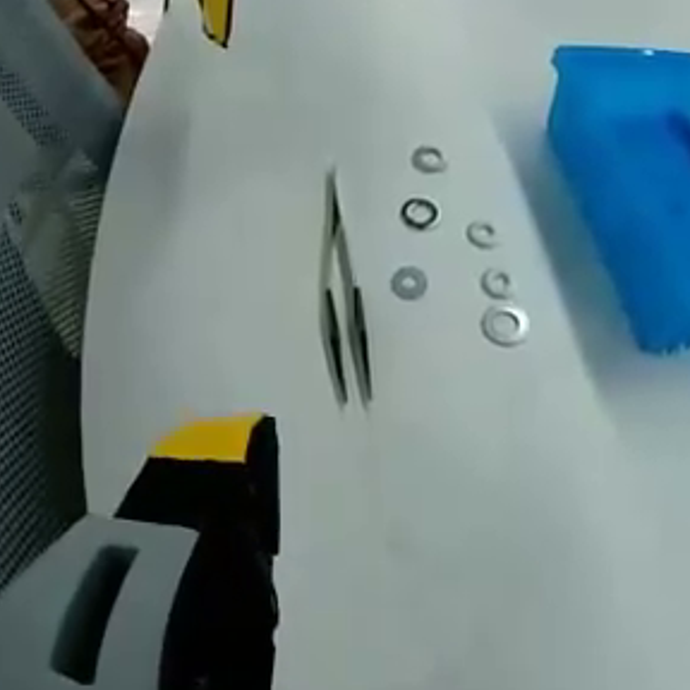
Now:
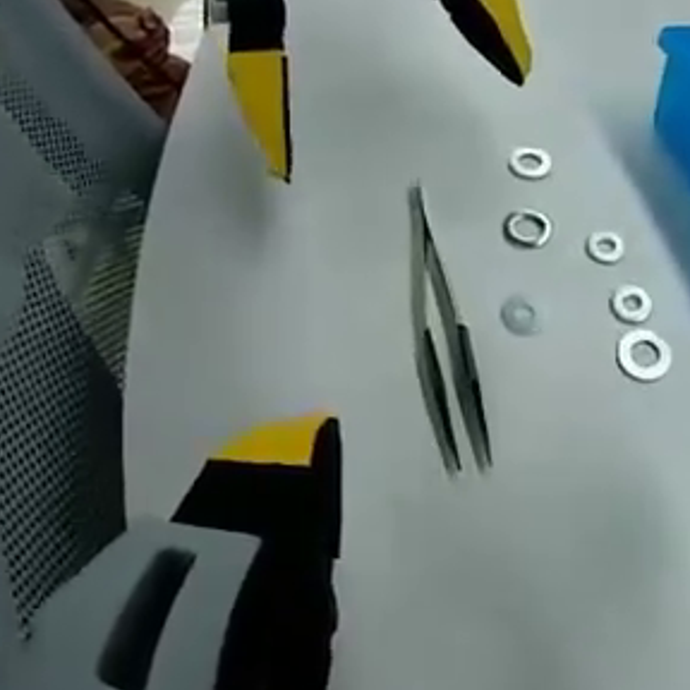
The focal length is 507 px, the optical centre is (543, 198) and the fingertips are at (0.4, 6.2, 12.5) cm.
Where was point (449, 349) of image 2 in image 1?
[345, 305]
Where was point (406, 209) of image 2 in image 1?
[321, 189]
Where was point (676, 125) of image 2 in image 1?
[563, 135]
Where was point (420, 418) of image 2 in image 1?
[318, 359]
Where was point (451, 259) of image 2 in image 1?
[354, 234]
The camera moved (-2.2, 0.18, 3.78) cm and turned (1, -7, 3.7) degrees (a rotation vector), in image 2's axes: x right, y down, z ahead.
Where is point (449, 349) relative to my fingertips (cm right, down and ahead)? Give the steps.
Same point in image 1: (345, 305)
Lens distortion: too large to triangulate
Depth: about 16.4 cm
Right of the camera: about -3.2 cm
Down from the camera: about 5.1 cm
Offset = (right, down, depth) - fingertips = (-3.2, 5.1, 16.4) - (0.4, 6.2, 12.5) = (-3.6, -1.1, 3.9) cm
If I closed now, would that point be between the fingertips? no
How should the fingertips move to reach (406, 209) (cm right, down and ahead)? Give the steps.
Same point in image 1: (321, 189)
Lens distortion: too large to triangulate
Depth: about 20.5 cm
Right of the camera: about -5.7 cm
Down from the camera: about 0.5 cm
Offset = (right, down, depth) - fingertips = (-5.7, 0.5, 20.5) - (0.4, 6.2, 12.5) = (-6.1, -5.7, 8.0) cm
If I closed now, would that point be between the fingertips? no
